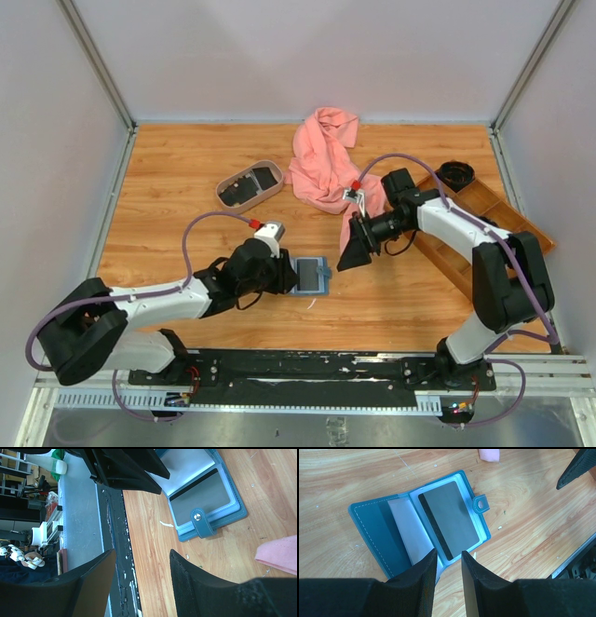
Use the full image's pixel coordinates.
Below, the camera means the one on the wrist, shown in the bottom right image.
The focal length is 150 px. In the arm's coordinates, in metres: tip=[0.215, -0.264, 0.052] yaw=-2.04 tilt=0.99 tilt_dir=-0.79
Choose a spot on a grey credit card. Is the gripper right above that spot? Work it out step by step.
Grey credit card: at (449, 524)
Spot straight below the gripper: (434, 550)
Offset right in the picture ≈ 0.013 m
Offset up in the picture ≈ 0.032 m
Picture right, in the arm's axes = (cos(yaw), sin(yaw)) = (cos(-2.04), sin(-2.04)) = (-0.452, -0.892)
Picture up, in the arm's axes = (-sin(yaw), cos(yaw)) = (0.892, -0.452)
Move = offset right * picture right + offset up * picture up = 0.013 * (-0.452, -0.892) + 0.032 * (0.892, -0.452) = (0.023, -0.026) m
Target = tip + move = (0.215, -0.264) + (0.023, -0.026) = (0.238, -0.290) m
Distance to move = sqrt(0.023^2 + (-0.026)^2) = 0.035 m
Lined up (within 0.02 m)? 0.035 >= 0.02, so no
